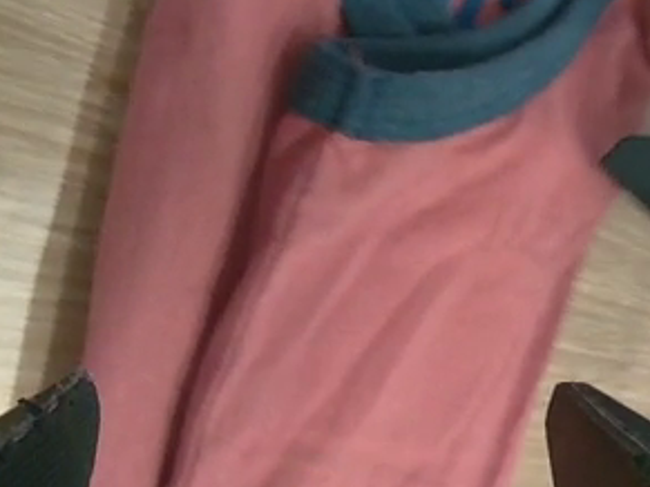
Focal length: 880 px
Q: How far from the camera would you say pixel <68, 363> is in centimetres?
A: about 20.4 cm
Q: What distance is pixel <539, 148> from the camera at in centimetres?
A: about 26.4 cm
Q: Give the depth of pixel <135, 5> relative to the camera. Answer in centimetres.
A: about 19.0 cm
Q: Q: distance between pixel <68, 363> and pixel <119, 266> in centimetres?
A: about 2.8 cm
